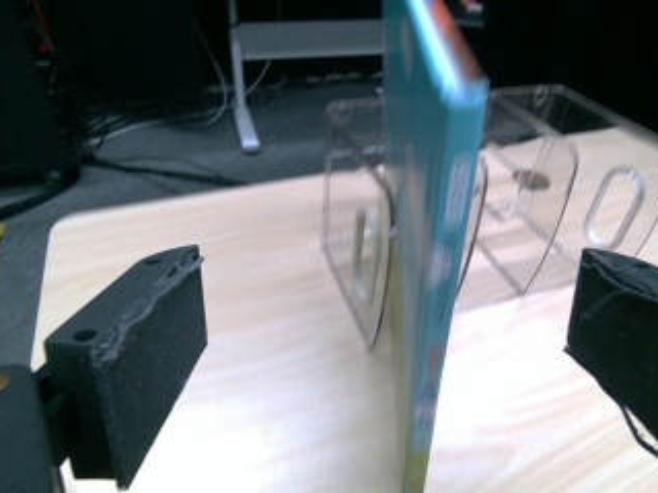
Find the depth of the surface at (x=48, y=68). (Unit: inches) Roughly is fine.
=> About 68 in
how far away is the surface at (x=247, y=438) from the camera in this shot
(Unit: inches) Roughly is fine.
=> About 12 in
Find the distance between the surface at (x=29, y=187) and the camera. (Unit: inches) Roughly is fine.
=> About 63 in
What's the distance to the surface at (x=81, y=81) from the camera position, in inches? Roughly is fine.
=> About 78 in
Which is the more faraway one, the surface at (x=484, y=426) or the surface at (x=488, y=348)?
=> The surface at (x=488, y=348)
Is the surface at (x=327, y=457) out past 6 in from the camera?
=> Yes
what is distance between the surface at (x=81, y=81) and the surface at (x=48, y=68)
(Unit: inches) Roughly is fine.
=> About 10 in
